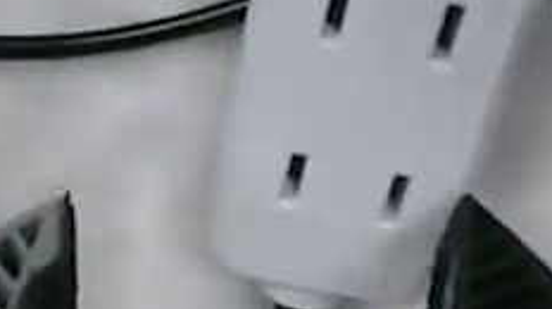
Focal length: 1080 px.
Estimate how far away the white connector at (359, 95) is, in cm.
12.4
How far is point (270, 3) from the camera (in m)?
0.125
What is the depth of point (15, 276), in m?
0.118
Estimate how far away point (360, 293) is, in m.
0.140
